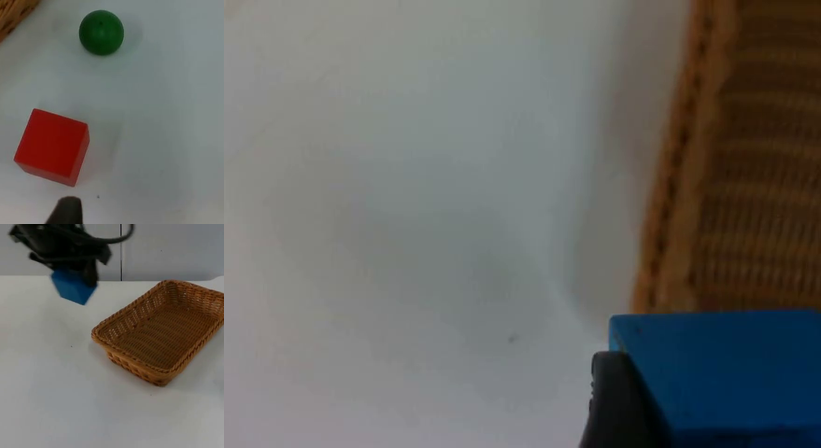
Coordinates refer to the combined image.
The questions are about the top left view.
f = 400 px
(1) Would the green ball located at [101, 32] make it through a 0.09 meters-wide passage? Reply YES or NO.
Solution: YES
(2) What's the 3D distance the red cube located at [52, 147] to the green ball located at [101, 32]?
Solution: 0.125 meters
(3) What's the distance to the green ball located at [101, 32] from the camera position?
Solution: 0.389 meters
